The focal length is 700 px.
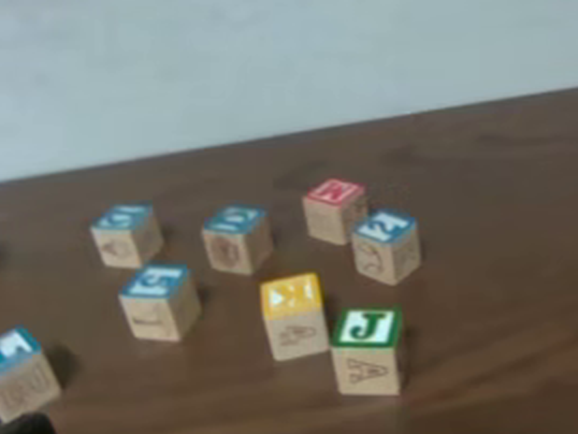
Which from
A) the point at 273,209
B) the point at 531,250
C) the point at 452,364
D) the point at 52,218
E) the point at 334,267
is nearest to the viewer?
the point at 452,364

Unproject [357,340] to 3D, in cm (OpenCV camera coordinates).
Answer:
(3.3, 5.7, 32.3)

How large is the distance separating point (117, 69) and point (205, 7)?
0.089 metres

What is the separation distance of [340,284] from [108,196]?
24.7 cm

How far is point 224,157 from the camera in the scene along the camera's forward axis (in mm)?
605

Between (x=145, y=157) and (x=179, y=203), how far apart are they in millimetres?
106

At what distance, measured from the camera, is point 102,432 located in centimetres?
35.3

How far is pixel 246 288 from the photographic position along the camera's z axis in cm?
43.2

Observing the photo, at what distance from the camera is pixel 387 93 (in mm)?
611

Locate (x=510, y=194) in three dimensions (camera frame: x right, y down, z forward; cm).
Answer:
(15.3, -1.6, 46.6)

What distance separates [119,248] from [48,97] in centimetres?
19.9

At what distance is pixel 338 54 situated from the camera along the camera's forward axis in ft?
1.947

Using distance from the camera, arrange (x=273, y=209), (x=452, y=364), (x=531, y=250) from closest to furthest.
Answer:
(x=452, y=364) < (x=531, y=250) < (x=273, y=209)

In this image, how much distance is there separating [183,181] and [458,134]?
22.7cm

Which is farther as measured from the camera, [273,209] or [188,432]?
[273,209]

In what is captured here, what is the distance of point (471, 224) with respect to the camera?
17.46 inches

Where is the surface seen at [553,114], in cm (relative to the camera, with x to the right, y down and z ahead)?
(22.2, -8.6, 56.0)

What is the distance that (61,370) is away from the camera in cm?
40.1

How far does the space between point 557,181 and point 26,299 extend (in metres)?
0.359

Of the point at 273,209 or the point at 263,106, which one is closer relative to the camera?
the point at 273,209

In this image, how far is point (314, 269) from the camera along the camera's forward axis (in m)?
0.435

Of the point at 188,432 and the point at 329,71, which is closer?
the point at 188,432

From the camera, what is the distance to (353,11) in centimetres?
57.6
